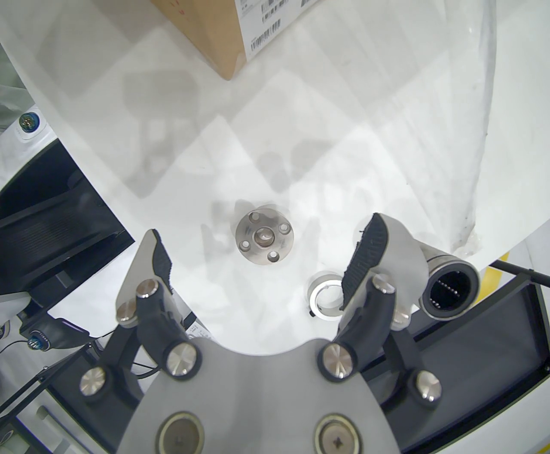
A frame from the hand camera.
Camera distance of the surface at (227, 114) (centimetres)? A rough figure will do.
20cm
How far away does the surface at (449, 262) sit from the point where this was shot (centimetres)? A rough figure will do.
15cm
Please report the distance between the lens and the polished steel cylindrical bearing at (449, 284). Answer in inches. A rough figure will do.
7in
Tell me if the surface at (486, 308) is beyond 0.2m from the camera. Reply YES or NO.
YES
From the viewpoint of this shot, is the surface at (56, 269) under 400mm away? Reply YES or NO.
NO
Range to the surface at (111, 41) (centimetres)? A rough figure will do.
19cm
